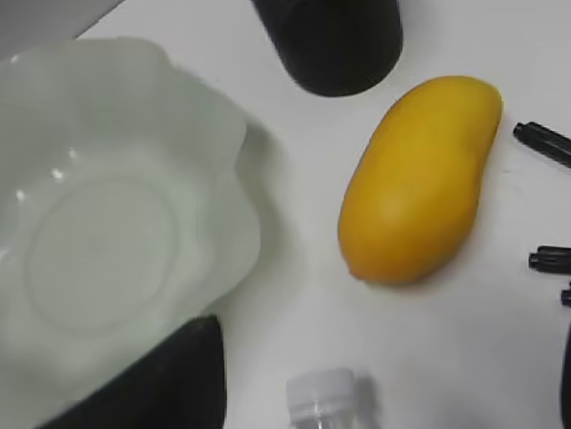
Q1. If the robot turned its wrist camera as little as possible so that the plate at (x=104, y=221) just slipped out of view, would it turn left or right?
A1. Right.

Q2. Pulling the plate at (x=104, y=221) to centre it in the picture: is the leading edge its left or right side?
A2. Right.

